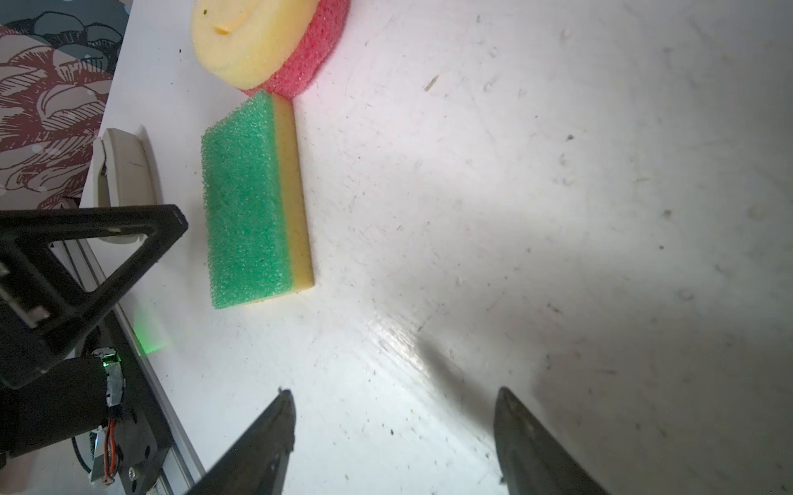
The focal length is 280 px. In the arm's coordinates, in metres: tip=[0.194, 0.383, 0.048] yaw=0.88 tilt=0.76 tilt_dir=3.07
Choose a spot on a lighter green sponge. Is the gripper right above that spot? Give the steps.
Lighter green sponge: pixel (257, 232)
Going straight down, the gripper lands at: (431, 370)
Error right in the image ≈ -0.098 m
Error up in the image ≈ 0.065 m
Image right, in the arm's axes = (cos(yaw), sin(yaw)) = (cos(0.88), sin(0.88)) = (0.637, 0.771)
Image up, in the arm's axes = (-sin(yaw), cos(yaw)) = (-0.771, 0.637)
Move = error right × image right + error up × image up = -0.098 × (0.637, 0.771) + 0.065 × (-0.771, 0.637) = (-0.113, -0.034) m
Target = tip + move = (0.194, 0.383) + (-0.113, -0.034) = (0.081, 0.349) m
Distance to move = √((-0.113)² + (-0.034)²) = 0.118 m
Lined up (within 0.02 m)? 0.118 ≥ 0.02, so no
